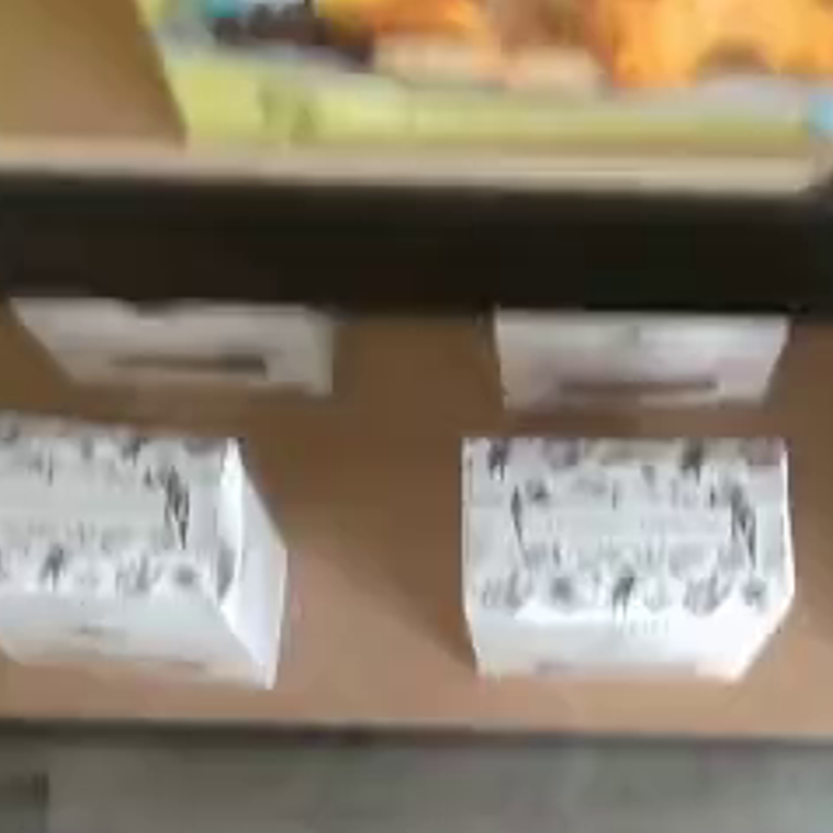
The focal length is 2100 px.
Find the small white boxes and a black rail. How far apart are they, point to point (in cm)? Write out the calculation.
Small white boxes: at (624, 558), depth ≈ 77.9 cm
Black rail: at (530, 243), depth ≈ 33.8 cm
Gap in the image plane ≈ 3.6 cm
Depth gap = 77.9 - 33.8 = 44.1 cm
Straight-line distance = √(gap in the image plane² + depth gap²) = √(3.6² + 44.1²) = 44.2 cm
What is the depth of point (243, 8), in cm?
26.6
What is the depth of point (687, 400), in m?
0.97
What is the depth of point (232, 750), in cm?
103.1
